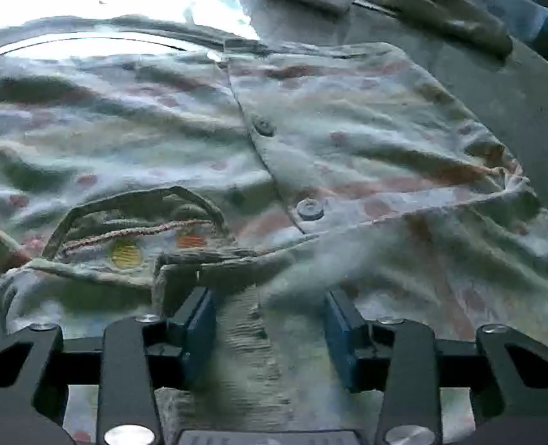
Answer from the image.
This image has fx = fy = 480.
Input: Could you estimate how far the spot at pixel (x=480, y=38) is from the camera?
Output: The camera is 511 mm from the spot at pixel (x=480, y=38).
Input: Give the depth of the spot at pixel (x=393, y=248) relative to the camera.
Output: Roughly 197 mm.
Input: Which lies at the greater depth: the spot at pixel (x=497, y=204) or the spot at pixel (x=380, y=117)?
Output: It's the spot at pixel (x=380, y=117).
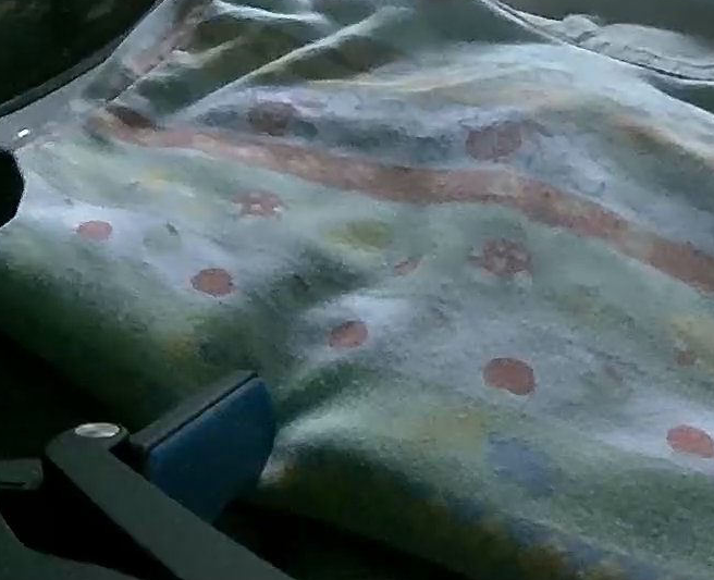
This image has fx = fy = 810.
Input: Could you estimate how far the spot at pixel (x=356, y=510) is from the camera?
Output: The camera is 137 mm from the spot at pixel (x=356, y=510).
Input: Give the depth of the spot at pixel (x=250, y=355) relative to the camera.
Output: Roughly 161 mm.
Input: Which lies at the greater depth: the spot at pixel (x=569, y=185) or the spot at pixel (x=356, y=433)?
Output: It's the spot at pixel (x=569, y=185).
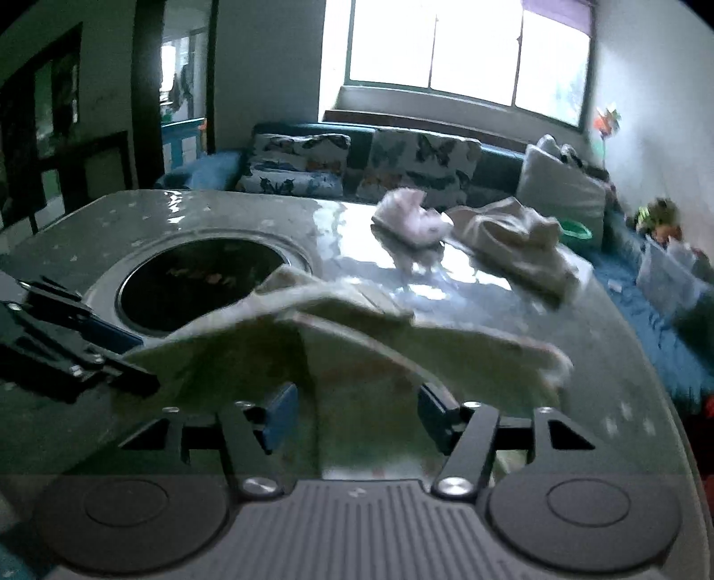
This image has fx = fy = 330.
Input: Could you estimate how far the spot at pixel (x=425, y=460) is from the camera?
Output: The camera is 184 mm from the spot at pixel (x=425, y=460).
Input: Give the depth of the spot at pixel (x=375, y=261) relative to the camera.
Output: Roughly 443 mm.
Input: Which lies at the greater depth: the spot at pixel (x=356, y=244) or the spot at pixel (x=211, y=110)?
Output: It's the spot at pixel (x=211, y=110).
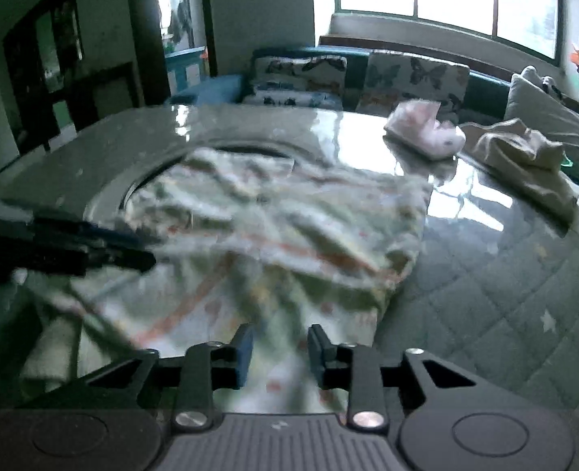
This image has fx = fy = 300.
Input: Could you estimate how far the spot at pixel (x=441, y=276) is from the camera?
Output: The camera is 226 mm from the spot at pixel (x=441, y=276).
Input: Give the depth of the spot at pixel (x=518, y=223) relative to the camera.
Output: Roughly 284 mm.
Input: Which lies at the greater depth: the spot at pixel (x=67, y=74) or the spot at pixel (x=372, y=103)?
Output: It's the spot at pixel (x=67, y=74).
